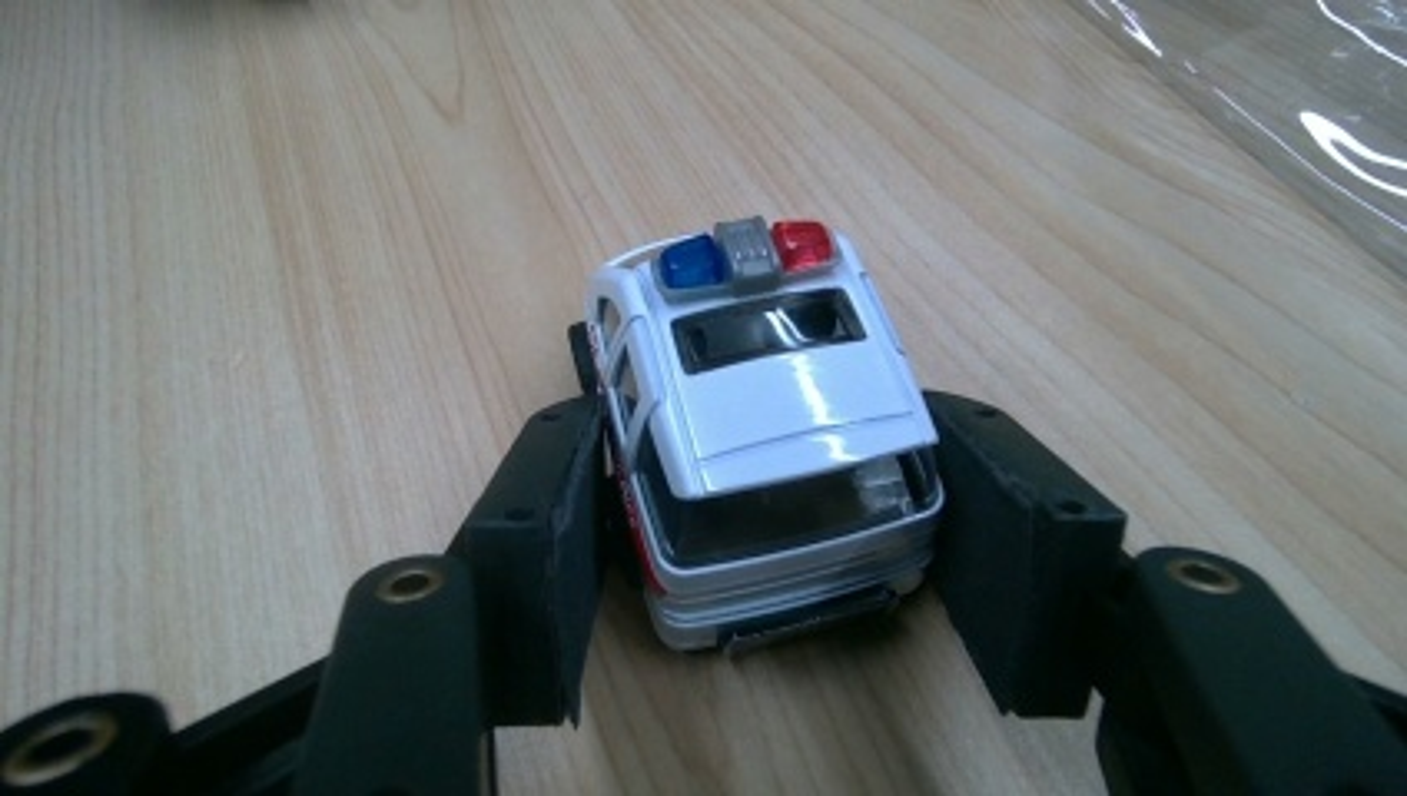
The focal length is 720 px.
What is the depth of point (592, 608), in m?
0.083
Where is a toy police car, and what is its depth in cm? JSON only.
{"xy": [768, 439], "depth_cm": 7.7}
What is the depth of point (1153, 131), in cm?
15.7
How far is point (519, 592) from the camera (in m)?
0.067
